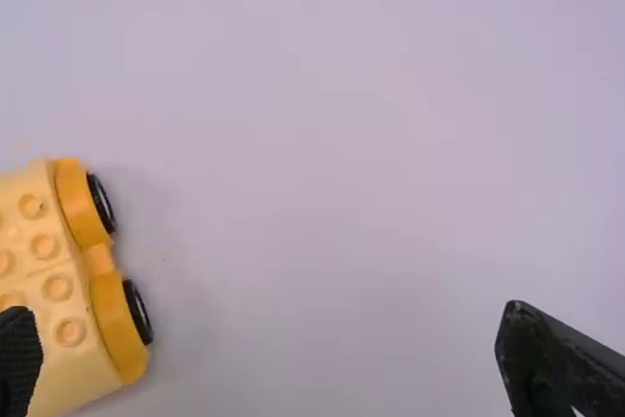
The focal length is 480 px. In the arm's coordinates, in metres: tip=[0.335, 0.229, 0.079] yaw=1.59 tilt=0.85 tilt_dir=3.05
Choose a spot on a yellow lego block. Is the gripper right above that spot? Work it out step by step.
Yellow lego block: pixel (24, 240)
Spot straight below the gripper: (236, 342)
Error right in the image ~ -0.077 m
Error up in the image ~ 0.032 m
Image right, in the arm's axes = (cos(yaw), sin(yaw)) = (cos(1.59), sin(1.59)) = (-0.019, 1.000)
Image up, in the arm's axes = (-sin(yaw), cos(yaw)) = (-1.000, -0.019)
Move = error right * image right + error up * image up = -0.077 * (-0.019, 1.000) + 0.032 * (-1.000, -0.019) = (-0.031, -0.078) m
New position = tip + move = (0.335, 0.229) + (-0.031, -0.078) = (0.304, 0.151) m
Length of the move = sqrt((-0.031)**2 + (-0.078)**2) = 0.084 m
Lined up (within 0.02 m)? 0.084 >= 0.02, so no
